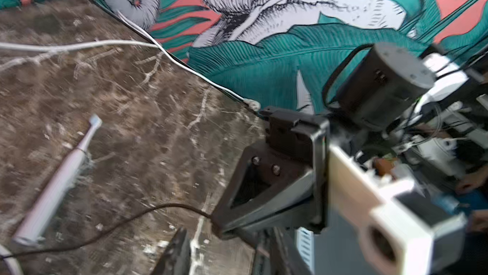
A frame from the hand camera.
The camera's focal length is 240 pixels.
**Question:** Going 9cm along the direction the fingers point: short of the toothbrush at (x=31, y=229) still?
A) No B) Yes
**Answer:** B

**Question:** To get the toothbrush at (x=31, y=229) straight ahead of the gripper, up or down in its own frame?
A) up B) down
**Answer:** B

